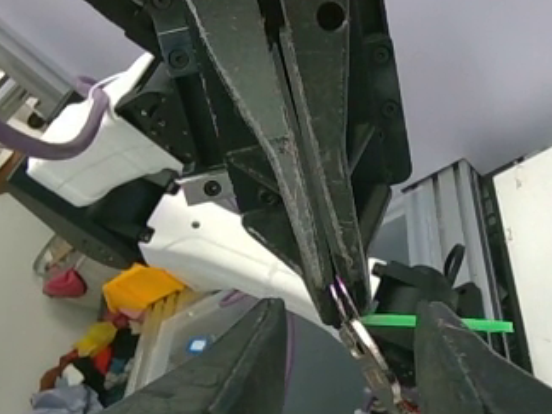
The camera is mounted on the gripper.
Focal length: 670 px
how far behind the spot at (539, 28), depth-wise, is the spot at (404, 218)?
The range offset of the spot at (404, 218) beyond the spot at (539, 28) is 15.3 centimeters.
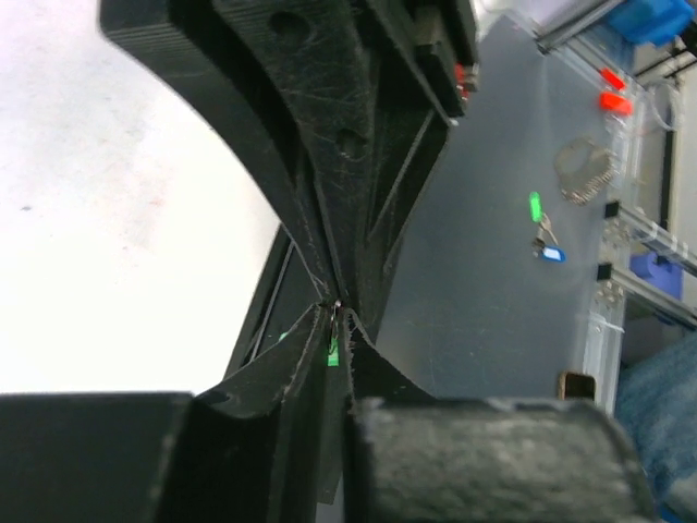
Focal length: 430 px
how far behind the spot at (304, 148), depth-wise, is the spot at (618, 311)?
The range offset of the spot at (618, 311) beyond the spot at (304, 148) is 60.4 centimeters.
